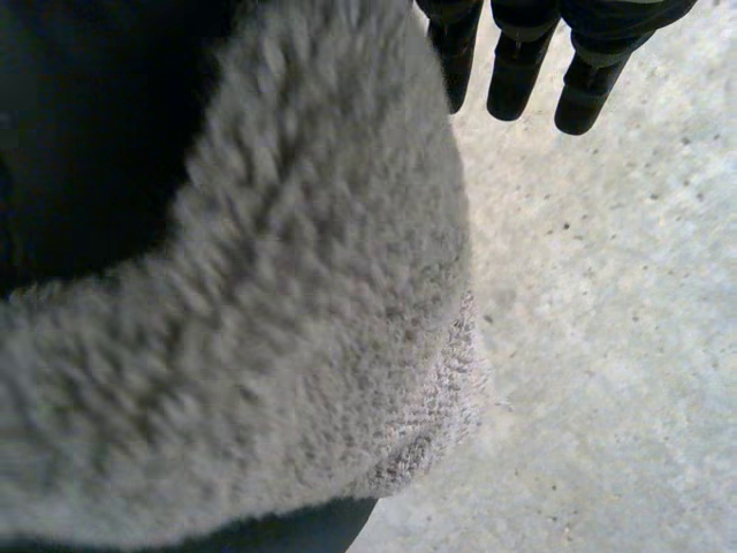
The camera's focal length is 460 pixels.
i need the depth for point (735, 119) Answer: approx. 52.4 cm
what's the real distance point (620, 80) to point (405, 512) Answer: approx. 58.0 cm
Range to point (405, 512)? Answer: approx. 56.2 cm
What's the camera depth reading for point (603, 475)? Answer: approx. 55.1 cm
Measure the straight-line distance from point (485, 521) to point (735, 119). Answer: approx. 56.5 cm
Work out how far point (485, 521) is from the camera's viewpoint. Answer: approx. 56.0 cm
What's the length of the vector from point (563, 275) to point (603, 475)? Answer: approx. 25.1 cm
